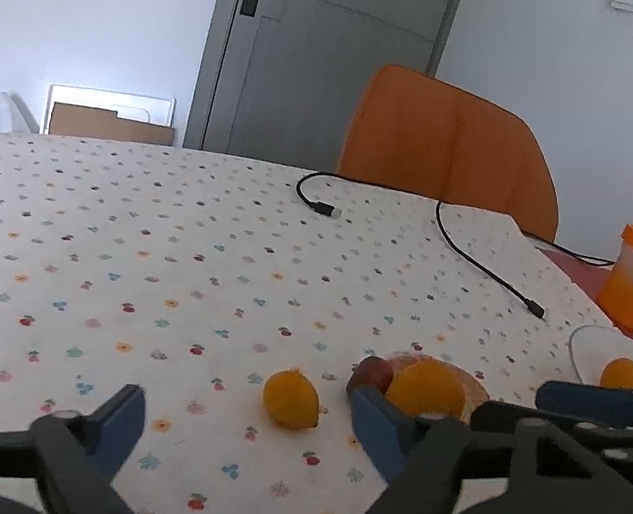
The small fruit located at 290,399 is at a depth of 20.2 cm.
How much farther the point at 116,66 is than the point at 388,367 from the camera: 122.2 cm.
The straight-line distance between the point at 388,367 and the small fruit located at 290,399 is 5.8 cm.
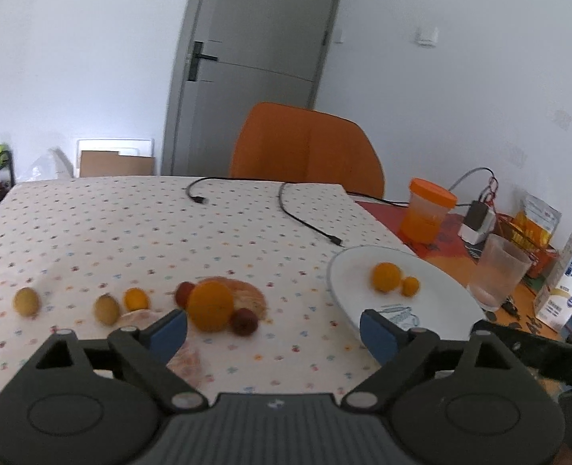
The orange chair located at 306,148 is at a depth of 86.7 cm.
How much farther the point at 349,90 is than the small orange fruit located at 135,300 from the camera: 126.1 cm.
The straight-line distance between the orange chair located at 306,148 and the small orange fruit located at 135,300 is 73.1 cm.
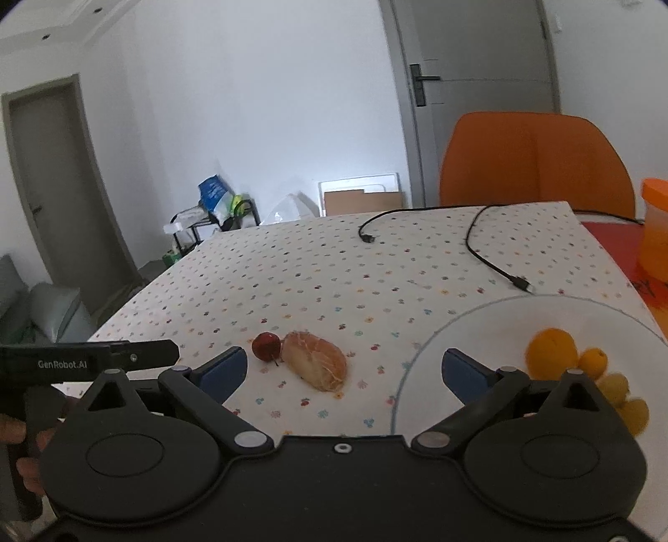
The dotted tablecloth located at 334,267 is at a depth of 40.1 cm.
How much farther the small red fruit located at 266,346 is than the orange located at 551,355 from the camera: 9.4 cm.
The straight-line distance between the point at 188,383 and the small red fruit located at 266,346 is 19.0 cm.
